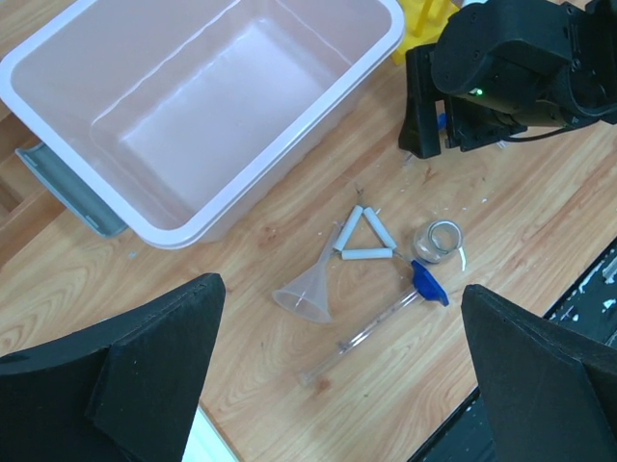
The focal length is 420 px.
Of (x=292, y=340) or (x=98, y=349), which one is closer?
(x=98, y=349)

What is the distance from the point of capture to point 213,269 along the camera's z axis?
45.9cm

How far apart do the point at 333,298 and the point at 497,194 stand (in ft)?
0.744

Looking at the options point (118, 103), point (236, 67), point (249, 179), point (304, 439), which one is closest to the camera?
point (249, 179)

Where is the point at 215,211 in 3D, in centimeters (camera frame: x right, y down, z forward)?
(-6.9, -1.5, 32.1)

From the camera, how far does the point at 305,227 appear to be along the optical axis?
1.530ft

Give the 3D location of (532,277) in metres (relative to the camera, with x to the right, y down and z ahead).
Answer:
(0.254, 0.053, 0.449)

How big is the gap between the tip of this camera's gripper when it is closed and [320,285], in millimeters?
280

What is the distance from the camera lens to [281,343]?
443 mm

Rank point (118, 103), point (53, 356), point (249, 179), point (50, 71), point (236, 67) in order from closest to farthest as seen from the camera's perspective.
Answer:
point (53, 356) < point (249, 179) < point (50, 71) < point (118, 103) < point (236, 67)

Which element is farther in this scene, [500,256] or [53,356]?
[500,256]

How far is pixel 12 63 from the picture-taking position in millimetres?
348

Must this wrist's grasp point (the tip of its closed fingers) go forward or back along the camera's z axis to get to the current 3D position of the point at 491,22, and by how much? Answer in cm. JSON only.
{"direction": "forward", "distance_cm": 8.8}

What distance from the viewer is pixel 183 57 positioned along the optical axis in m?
0.473

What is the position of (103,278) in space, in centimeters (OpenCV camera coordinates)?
(-21.7, 5.1, 45.9)

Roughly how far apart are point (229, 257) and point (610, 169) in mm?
463

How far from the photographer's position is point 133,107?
47.0 centimetres

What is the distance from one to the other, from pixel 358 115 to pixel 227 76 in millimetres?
160

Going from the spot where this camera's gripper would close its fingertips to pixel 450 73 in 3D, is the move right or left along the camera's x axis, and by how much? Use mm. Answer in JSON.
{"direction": "right", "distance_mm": 82}

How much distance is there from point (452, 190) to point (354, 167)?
0.117 m

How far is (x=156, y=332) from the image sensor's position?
0.101 meters

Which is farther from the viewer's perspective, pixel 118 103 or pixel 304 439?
pixel 118 103

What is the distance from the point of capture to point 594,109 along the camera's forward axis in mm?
252

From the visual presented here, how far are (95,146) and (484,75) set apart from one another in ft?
1.210

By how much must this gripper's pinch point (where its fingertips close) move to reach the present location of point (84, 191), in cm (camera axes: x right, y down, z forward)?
(-18.8, -5.2, 19.4)

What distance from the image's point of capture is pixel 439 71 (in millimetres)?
279

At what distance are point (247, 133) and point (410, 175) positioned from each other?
7.62 inches
